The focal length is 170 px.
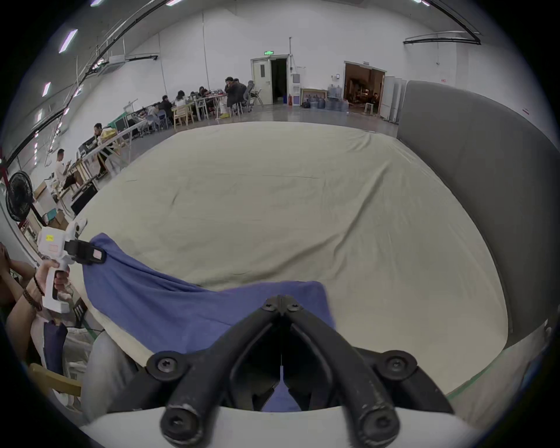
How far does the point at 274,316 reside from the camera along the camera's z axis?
8.3cm

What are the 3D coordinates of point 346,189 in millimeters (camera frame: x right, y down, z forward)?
(205, -107, 475)

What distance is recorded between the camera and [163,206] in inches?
17.79

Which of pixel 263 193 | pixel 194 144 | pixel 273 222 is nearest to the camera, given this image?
pixel 273 222

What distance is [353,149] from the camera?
71.6 centimetres

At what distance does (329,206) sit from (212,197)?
13.15 inches

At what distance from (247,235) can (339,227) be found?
0.696 feet

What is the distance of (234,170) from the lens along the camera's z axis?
0.575m

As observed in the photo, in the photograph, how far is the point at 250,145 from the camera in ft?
2.469

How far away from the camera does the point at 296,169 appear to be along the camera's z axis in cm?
56.1

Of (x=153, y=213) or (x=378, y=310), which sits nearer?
(x=378, y=310)

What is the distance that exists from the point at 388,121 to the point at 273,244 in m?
6.954

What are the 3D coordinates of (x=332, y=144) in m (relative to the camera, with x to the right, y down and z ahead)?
(0.267, -0.406, 0.754)

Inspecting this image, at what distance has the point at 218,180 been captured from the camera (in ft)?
1.750

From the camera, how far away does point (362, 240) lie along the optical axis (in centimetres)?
34.1

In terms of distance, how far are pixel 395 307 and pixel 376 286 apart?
5.9 cm

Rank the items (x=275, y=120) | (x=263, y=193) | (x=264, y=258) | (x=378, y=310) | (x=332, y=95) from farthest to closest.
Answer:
1. (x=332, y=95)
2. (x=275, y=120)
3. (x=263, y=193)
4. (x=264, y=258)
5. (x=378, y=310)

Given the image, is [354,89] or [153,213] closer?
[153,213]

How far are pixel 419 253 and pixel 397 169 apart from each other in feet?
1.491

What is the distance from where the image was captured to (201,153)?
72.7 cm

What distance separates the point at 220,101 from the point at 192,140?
13.813 feet

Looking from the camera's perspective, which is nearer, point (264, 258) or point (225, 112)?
point (264, 258)

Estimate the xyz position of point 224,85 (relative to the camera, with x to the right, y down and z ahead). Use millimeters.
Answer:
(-2283, -5689, 4964)
